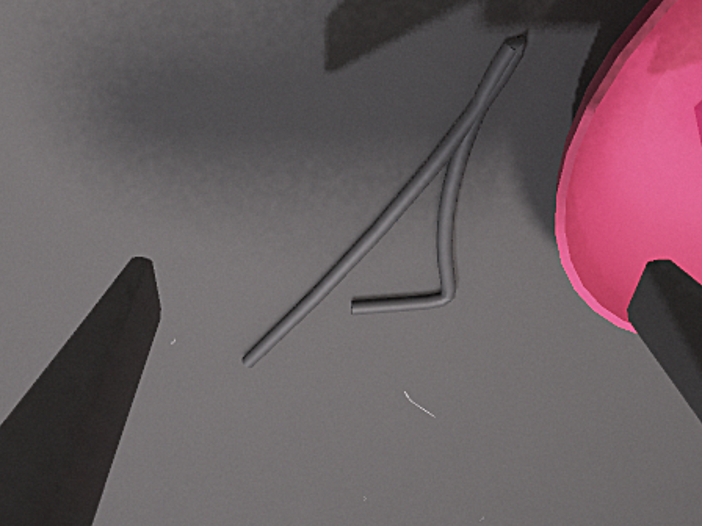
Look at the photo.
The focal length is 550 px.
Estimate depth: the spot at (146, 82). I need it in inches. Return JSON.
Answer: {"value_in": 7.0}
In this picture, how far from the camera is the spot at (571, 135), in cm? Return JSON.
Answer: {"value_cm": 16.2}
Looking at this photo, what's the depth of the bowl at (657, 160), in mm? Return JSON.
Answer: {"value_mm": 217}
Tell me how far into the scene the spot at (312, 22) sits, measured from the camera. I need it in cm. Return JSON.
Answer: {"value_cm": 17.1}
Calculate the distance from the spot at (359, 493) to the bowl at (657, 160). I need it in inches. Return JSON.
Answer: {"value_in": 10.4}
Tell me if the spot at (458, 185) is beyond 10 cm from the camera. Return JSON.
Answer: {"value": true}
